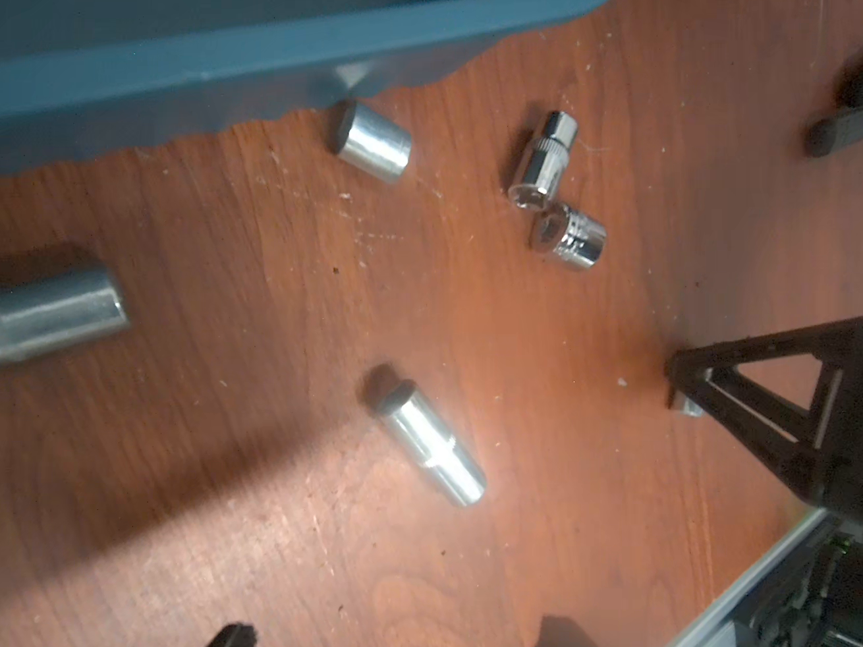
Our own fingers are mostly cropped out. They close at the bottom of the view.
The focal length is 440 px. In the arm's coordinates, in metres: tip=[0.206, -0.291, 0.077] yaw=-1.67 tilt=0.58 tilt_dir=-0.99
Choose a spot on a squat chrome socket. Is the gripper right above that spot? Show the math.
Squat chrome socket: at (570, 237)
Where the gripper would land: (318, 513)
Error right in the picture ~ 0.092 m
Error up in the picture ~ 0.091 m
Picture right, in the arm's axes = (cos(yaw), sin(yaw)) = (cos(-1.67), sin(-1.67)) = (-0.099, -0.995)
Picture up, in the arm's axes = (-sin(yaw), cos(yaw)) = (0.995, -0.099)
Move = error right * picture right + error up * picture up = 0.092 * (-0.099, -0.995) + 0.091 * (0.995, -0.099) = (0.081, -0.101) m
New position = tip + move = (0.206, -0.291) + (0.081, -0.101) = (0.287, -0.392) m
Distance to move = sqrt(0.081**2 + (-0.101)**2) = 0.129 m
Lined up (within 0.02 m)? 0.129 >= 0.02, so no
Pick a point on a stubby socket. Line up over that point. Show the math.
Stubby socket: at (375, 136)
Where the gripper would land: (318, 513)
Error right in the picture ~ 0.015 m
Error up in the picture ~ 0.113 m
Picture right, in the arm's axes = (cos(yaw), sin(yaw)) = (cos(-1.67), sin(-1.67)) = (-0.099, -0.995)
Picture up, in the arm's axes = (-sin(yaw), cos(yaw)) = (0.995, -0.099)
Move = error right * picture right + error up * picture up = 0.015 * (-0.099, -0.995) + 0.113 * (0.995, -0.099) = (0.111, -0.026) m
New position = tip + move = (0.206, -0.291) + (0.111, -0.026) = (0.317, -0.317) m
Distance to move = sqrt(0.111**2 + (-0.026)**2) = 0.114 m
Lined up already (within 0.02 m)? 0.114 >= 0.02, so no
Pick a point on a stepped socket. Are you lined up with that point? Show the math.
Stepped socket: at (433, 443)
Where the gripper would land: (318, 513)
Error right in the picture ~ 0.036 m
Error up in the picture ~ 0.023 m
Picture right, in the arm's axes = (cos(yaw), sin(yaw)) = (cos(-1.67), sin(-1.67)) = (-0.099, -0.995)
Picture up, in the arm's axes = (-sin(yaw), cos(yaw)) = (0.995, -0.099)
Move = error right * picture right + error up * picture up = 0.036 * (-0.099, -0.995) + 0.023 * (0.995, -0.099) = (0.019, -0.038) m
New position = tip + move = (0.206, -0.291) + (0.019, -0.038) = (0.225, -0.329) m
Distance to move = sqrt(0.019**2 + (-0.038)**2) = 0.042 m
Lined up (within 0.02 m)? 0.042 >= 0.02, so no
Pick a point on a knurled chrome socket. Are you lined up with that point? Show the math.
Knurled chrome socket: at (540, 160)
Where the gripper would land: (318, 513)
Error right in the picture ~ 0.079 m
Error up in the picture ~ 0.115 m
Picture right, in the arm's axes = (cos(yaw), sin(yaw)) = (cos(-1.67), sin(-1.67)) = (-0.099, -0.995)
Picture up, in the arm's axes = (-sin(yaw), cos(yaw)) = (0.995, -0.099)
Move = error right * picture right + error up * picture up = 0.079 * (-0.099, -0.995) + 0.115 * (0.995, -0.099) = (0.107, -0.090) m
New position = tip + move = (0.206, -0.291) + (0.107, -0.090) = (0.313, -0.381) m
Distance to move = sqrt(0.107**2 + (-0.090)**2) = 0.140 m
Lined up (within 0.02 m)? 0.140 >= 0.02, so no
